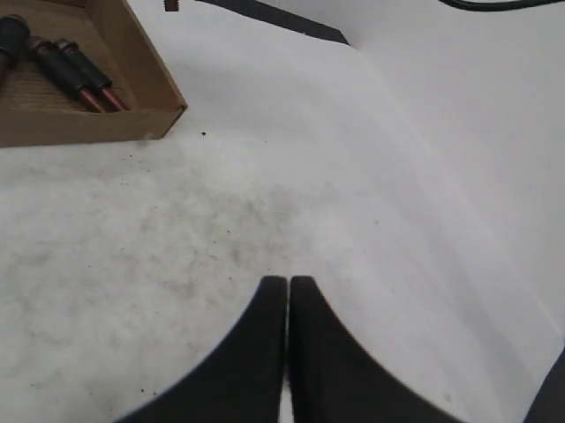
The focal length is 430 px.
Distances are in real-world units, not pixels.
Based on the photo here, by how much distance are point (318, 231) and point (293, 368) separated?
32.8 centimetres

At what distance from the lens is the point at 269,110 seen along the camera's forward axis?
50.7 cm

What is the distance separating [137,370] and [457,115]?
655mm

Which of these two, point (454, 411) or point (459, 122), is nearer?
point (454, 411)

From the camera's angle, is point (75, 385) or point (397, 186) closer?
point (75, 385)

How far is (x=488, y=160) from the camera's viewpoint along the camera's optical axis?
70.9 centimetres

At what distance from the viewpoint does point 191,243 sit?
321 mm

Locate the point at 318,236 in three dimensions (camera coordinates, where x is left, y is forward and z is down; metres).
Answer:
(-0.034, 0.423, 0.043)

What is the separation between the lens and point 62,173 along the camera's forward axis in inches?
11.41

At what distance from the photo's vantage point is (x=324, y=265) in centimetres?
40.3

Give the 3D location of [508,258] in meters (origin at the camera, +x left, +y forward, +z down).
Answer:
(-0.359, 0.702, 0.105)

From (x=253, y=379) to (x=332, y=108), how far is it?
1.896 feet

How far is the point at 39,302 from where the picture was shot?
0.235 metres

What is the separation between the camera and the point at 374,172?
586mm

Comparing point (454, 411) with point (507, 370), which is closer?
point (454, 411)

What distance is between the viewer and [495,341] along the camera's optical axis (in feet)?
1.704

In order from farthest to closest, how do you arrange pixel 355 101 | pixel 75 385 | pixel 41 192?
1. pixel 355 101
2. pixel 41 192
3. pixel 75 385

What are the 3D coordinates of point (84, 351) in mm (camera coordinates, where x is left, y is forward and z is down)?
(106, 235, 85)

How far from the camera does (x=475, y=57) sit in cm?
70.2

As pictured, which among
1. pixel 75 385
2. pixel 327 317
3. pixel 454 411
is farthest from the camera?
pixel 454 411

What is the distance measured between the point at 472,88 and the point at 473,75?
0.068ft

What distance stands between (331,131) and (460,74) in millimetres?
293

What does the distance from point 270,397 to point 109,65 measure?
1.232 feet
